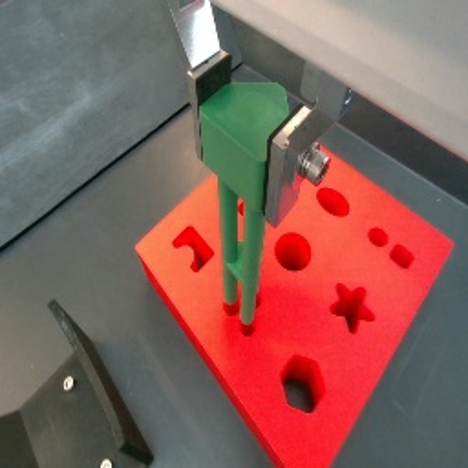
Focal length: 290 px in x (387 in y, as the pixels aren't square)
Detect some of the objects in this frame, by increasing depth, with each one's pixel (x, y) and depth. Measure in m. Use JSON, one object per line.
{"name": "black metal bracket", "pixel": [79, 417], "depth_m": 0.264}
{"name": "red shape sorting board", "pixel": [348, 271], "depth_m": 0.270}

